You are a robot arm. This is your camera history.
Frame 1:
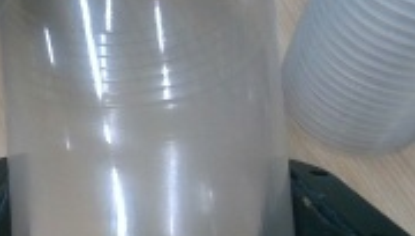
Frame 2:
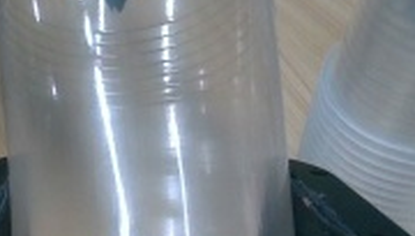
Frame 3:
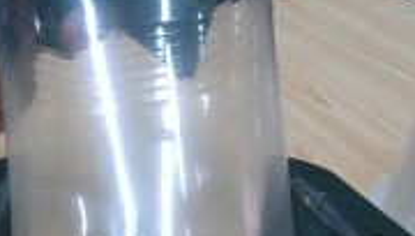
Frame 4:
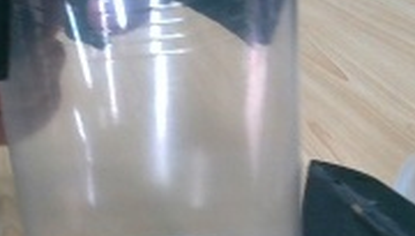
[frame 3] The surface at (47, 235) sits 7.7 cm from the camera.
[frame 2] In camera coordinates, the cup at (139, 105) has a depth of 7.7 cm.
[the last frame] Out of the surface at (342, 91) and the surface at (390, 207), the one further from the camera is the surface at (342, 91).
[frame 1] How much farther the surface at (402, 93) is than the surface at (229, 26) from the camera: 11.9 cm.
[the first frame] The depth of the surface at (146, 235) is 7.5 cm.
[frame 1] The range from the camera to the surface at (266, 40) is 9.1 cm.
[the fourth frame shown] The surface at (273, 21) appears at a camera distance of 9.9 cm.
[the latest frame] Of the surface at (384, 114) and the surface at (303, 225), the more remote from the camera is the surface at (384, 114).
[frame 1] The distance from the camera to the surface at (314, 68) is 22.3 cm.
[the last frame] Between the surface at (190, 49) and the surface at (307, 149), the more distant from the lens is the surface at (307, 149).
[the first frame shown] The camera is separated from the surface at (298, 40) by 23.6 cm.
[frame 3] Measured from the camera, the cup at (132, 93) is 7.9 cm away.
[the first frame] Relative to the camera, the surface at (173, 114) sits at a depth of 7.9 cm.
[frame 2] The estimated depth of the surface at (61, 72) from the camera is 7.7 cm.
